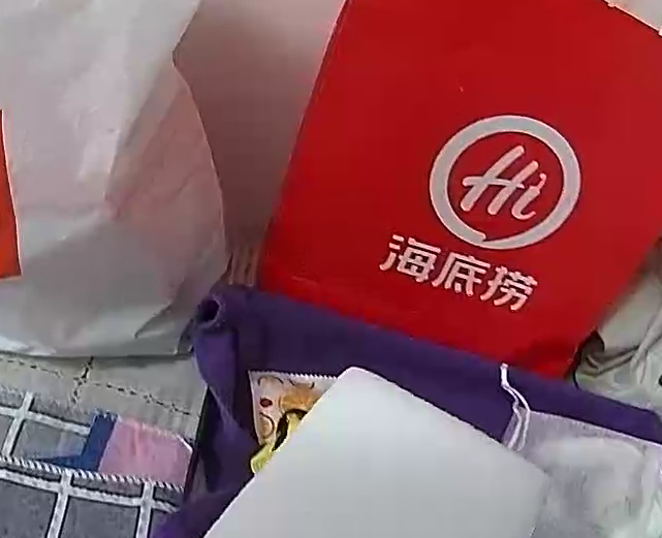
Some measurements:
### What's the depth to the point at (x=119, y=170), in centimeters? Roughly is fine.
about 25 cm

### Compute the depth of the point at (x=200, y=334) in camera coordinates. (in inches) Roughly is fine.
about 14 in

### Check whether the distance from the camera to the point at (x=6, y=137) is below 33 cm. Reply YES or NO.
YES

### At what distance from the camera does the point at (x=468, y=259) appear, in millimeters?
about 373 mm

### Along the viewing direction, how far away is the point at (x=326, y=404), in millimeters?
about 121 mm

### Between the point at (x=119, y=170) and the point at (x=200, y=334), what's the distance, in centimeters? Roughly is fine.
about 12 cm

